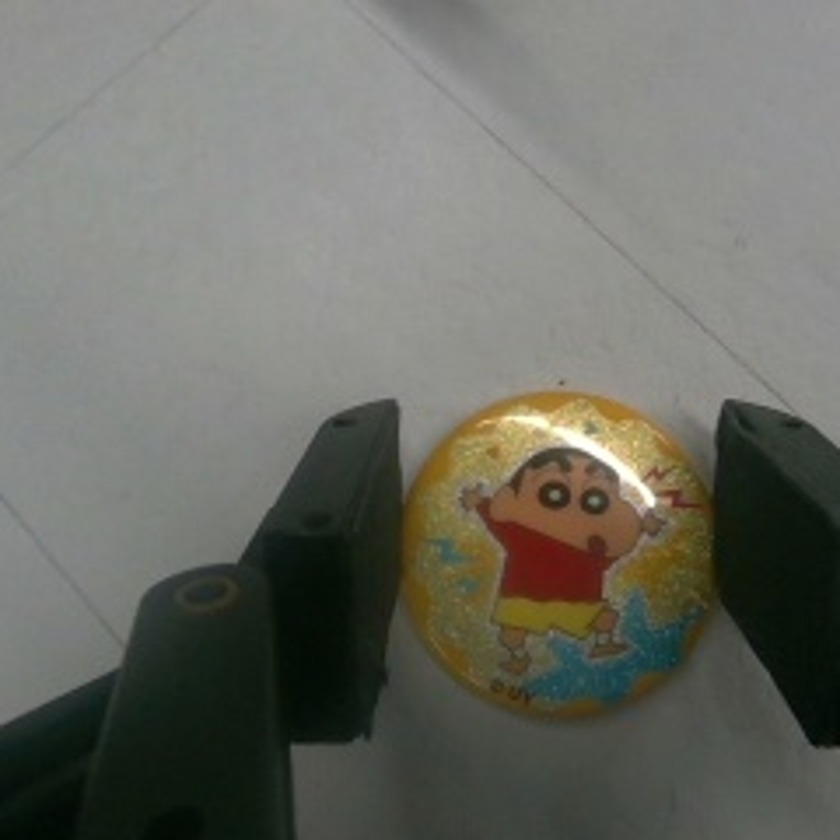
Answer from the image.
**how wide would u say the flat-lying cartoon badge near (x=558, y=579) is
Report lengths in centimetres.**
3.5cm

